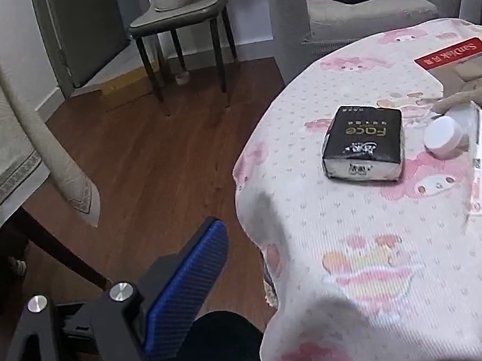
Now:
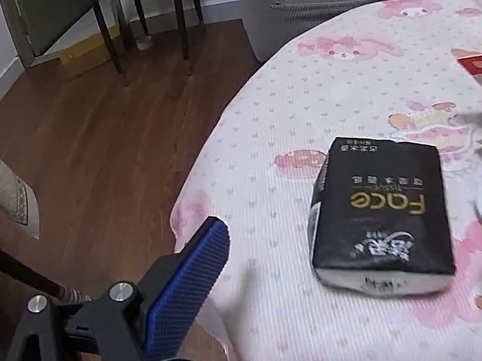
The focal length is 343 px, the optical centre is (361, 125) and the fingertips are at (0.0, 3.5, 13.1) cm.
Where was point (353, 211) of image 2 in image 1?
[346, 135]
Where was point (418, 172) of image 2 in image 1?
[385, 119]
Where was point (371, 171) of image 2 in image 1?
[358, 119]
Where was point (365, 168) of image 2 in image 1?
[355, 118]
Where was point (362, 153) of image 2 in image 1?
[354, 112]
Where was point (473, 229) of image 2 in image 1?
[422, 155]
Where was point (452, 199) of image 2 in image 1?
[411, 140]
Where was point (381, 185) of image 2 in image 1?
[363, 124]
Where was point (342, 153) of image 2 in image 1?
[343, 112]
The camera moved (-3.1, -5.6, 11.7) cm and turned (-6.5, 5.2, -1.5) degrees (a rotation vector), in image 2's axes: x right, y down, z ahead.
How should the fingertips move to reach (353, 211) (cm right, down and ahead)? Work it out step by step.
Same point in image 1: (346, 135)
Lens distortion: small
Without the rotation = (346, 135) rotated by (6.5, -5.2, 1.5) degrees = (315, 95)
Disparity in y = 95 - 211 = -116 px
Pixels from centre = 95 - 125 = -30 px
Depth = (focal length · move down - pixels from centre · move ahead) / disparity = (343 · (-5.6) - (-30) · 11.7) / (-116) = (-1920.8 - (-351)) / (-116) = -1569.8 / (-116) = 13.5 cm
Right of the camera = (x - centre x) · depth / focal length = (353 - 361) · 13.5 / 343 = -0.3 cm
Down from the camera = (y - centre y) · depth / focal length = (211 - 125) · 13.5 / 343 = 3.4 cm
From the fingertips = (right, down, depth) - fingertips = (-0.3, 3.4, 13.5) - (0.0, 3.5, 13.1) = (-0.3, -0.1, 0.4) cm
Between the fingers? yes
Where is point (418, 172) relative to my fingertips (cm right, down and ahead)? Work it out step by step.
Same point in image 1: (385, 119)
Lens distortion: small
Without the rotation = (385, 119) rotated by (6.5, -5.2, 1.5) degrees = (355, 80)
Disparity in y = 80 - 172 = -92 px
Pixels from centre = 80 - 125 = -45 px
Depth = (focal length · move down - pixels from centre · move ahead) / disparity = (343 · (-5.6) - (-45) · 11.7) / (-92) = (-1920.8 - (-526.5)) / (-92) = -1394.3 / (-92) = 15.2 cm
Right of the camera = (x - centre x) · depth / focal length = (418 - 361) · 15.2 / 343 = 2.5 cm
Down from the camera = (y - centre y) · depth / focal length = (172 - 125) · 15.2 / 343 = 2.1 cm
From the fingertips = (right, down, depth) - fingertips = (2.5, 2.1, 15.2) - (0.0, 3.5, 13.1) = (2.5, -1.4, 2.1) cm
Between the fingers? no
